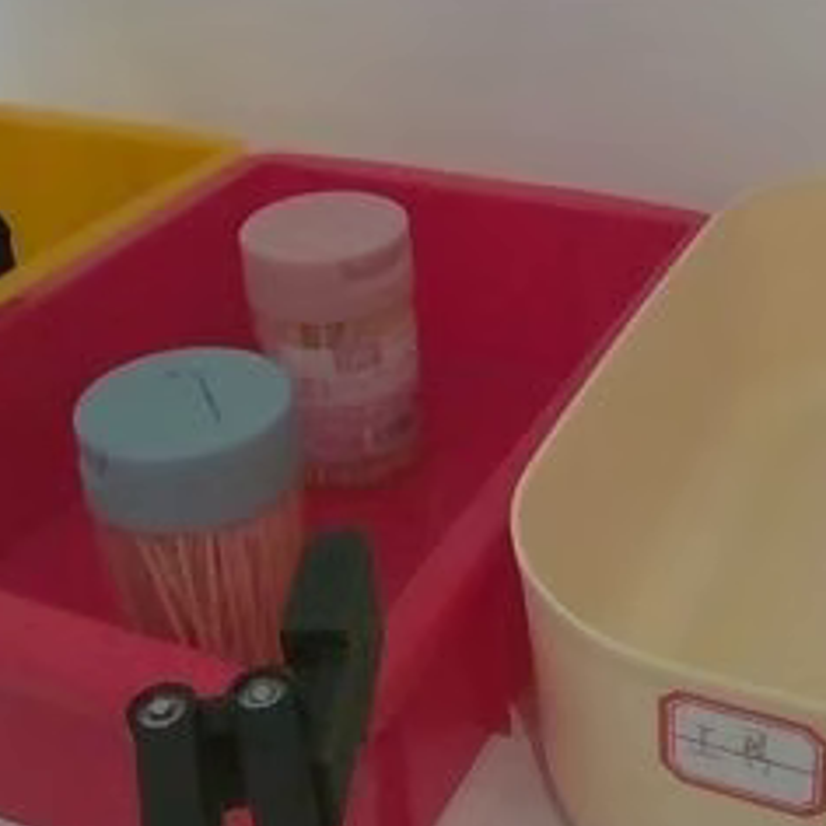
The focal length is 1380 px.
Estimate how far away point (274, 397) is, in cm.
31.6
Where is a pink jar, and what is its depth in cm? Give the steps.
Pixel: (320, 257)
Endpoints: (319, 193), (351, 485)
Size in the image = √((351 - 319)² + (485 - 193)²) = 294 px
True size ≈ 8.9 cm
Distance = focal length · true size / size in the image = 1380 · 8.9 / 294 = 41.8 cm
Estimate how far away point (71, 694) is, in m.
0.26
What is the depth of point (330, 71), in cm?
55.8
